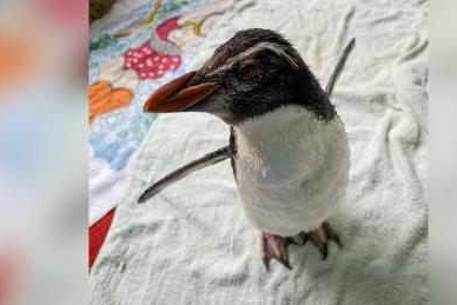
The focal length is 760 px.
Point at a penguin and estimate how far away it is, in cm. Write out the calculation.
Position in the image: (269, 137)
Edge pixels: (226, 42), (325, 257)
Apparent size = sqrt((325 - 226)^2 + (257 - 42)^2) = 237 px
Actual size ≈ 36.0 cm
Distance from the camera = focal length * actual size / apparent size = 760 * 36.0 / 237 = 115.4 cm
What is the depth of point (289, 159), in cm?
117.1
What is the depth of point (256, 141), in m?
1.15
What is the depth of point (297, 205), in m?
1.24
